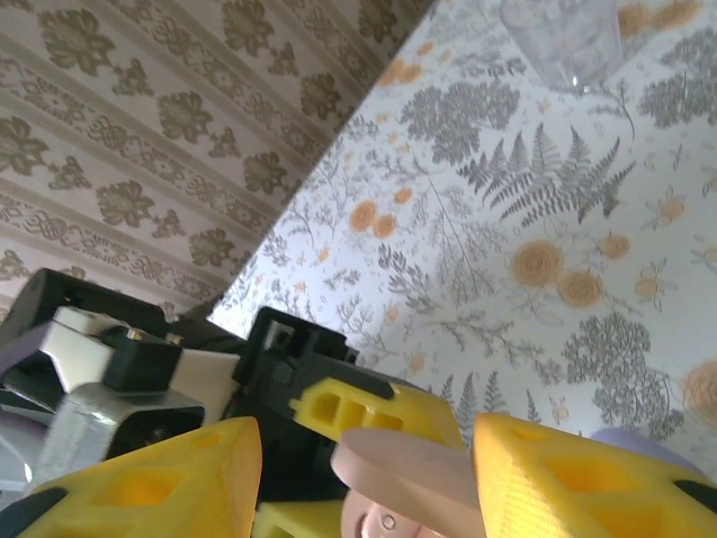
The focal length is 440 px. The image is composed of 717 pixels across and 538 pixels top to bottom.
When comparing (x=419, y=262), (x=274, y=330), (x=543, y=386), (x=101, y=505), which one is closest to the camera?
(x=101, y=505)

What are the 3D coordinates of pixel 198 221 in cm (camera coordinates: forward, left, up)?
(64.7, 23.5, 7.0)

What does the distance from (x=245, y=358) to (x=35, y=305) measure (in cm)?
10.2

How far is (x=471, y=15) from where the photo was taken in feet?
1.742

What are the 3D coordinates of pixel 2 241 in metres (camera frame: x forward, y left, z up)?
(0.531, 0.432, 0.033)

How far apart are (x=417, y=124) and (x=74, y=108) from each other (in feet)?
1.312

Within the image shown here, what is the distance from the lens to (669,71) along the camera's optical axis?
344mm

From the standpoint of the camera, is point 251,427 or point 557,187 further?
point 557,187

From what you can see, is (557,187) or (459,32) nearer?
(557,187)

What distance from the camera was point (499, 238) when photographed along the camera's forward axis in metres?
0.384

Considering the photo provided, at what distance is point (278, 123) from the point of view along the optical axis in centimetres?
64.3

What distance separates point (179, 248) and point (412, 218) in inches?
14.76

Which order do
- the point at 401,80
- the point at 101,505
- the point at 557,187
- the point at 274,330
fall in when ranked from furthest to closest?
the point at 401,80 > the point at 557,187 > the point at 274,330 > the point at 101,505

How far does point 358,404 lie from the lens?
0.503ft

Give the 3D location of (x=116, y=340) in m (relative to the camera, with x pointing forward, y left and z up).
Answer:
(0.141, 0.078, -0.023)

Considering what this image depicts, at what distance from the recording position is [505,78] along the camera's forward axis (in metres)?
0.453

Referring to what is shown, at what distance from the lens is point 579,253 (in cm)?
33.4

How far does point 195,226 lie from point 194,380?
0.522m

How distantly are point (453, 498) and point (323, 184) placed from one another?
521mm

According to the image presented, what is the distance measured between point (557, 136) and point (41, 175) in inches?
22.51

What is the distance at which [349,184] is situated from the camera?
550 mm

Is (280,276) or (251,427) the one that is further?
(280,276)

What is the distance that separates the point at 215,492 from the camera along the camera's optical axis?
0.222 feet
